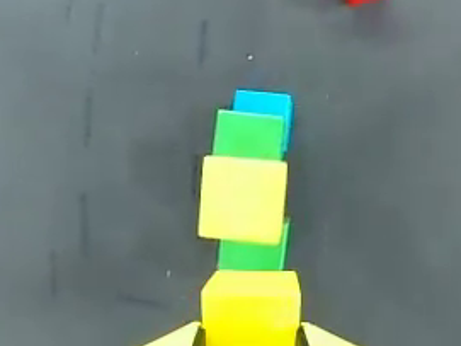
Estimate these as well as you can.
Which vertical direction in the image is the small green cube at (242, 133) from the small matte yellow cube at (242, 191)? Answer up or down.
up

Does the small matte yellow cube at (242, 191) have a width below 51 millimetres?
Yep

